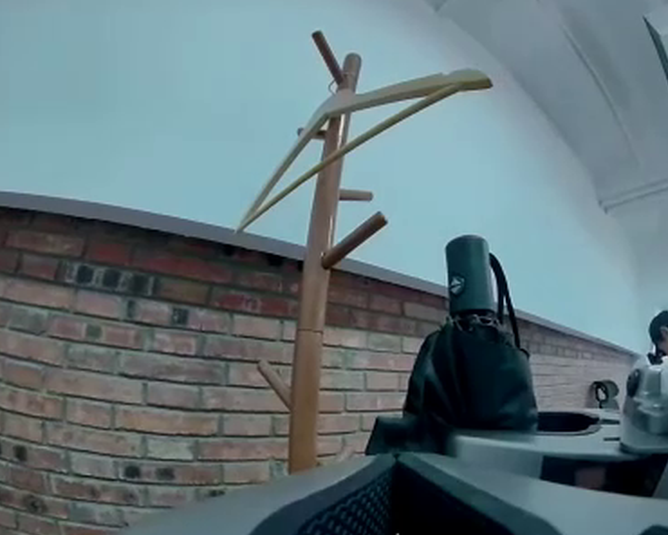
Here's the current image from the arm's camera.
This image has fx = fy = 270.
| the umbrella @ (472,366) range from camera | 13.5 centimeters |
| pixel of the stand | (320,282) |
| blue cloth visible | no |
